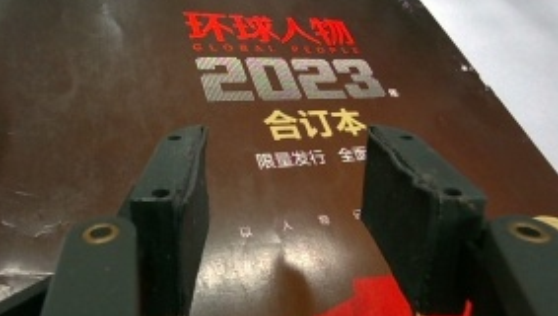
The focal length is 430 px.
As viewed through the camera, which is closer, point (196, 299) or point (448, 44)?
point (196, 299)

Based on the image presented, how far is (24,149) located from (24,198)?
17 millimetres

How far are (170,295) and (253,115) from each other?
0.304 feet

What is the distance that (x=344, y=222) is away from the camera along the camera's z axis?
142mm

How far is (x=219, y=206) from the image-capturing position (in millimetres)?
130

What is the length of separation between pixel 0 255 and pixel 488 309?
10.5 cm

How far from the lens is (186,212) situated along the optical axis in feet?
0.24

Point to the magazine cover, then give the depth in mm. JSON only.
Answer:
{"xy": [131, 70], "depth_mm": 150}

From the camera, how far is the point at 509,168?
18.7cm

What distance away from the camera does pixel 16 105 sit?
0.415 feet

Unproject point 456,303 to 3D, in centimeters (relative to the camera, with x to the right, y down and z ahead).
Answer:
(3.0, 2.5, 7.7)

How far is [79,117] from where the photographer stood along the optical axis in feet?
0.43

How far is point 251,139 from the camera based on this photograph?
0.491 ft

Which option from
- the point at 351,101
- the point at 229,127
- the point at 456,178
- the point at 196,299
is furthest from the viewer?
the point at 351,101

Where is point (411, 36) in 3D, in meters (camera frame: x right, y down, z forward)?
(0.069, -0.064, 0.225)

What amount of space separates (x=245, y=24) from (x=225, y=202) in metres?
0.09

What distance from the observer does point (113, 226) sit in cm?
6.8

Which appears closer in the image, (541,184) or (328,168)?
(328,168)
